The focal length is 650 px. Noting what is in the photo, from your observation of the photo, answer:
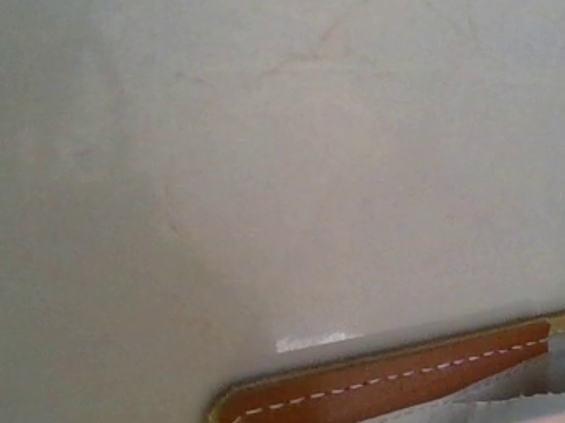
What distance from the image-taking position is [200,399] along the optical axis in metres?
0.081

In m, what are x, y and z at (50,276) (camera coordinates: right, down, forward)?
(-0.025, 0.007, 0.070)

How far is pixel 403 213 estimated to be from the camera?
0.088 metres

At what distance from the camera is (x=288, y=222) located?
0.081 m

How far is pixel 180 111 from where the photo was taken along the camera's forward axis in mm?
72

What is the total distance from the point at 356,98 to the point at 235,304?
0.029 meters

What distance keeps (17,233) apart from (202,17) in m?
0.029

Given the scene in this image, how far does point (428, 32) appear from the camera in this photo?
83 mm

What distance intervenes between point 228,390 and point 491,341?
42mm

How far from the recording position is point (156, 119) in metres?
0.071

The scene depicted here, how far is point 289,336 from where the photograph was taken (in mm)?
85

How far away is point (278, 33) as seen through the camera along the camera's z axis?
0.244ft

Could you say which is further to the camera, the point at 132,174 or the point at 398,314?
the point at 398,314

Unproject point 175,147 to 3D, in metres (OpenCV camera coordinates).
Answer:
(-0.012, -0.007, 0.072)

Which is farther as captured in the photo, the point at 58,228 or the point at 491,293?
the point at 491,293

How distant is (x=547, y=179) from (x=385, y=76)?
35 mm

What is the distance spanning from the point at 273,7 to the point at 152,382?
0.046 meters

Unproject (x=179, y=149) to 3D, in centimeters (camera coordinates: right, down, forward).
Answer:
(-1.1, -0.7, 7.3)

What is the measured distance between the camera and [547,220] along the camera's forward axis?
0.333 feet

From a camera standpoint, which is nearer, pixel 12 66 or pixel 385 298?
pixel 12 66
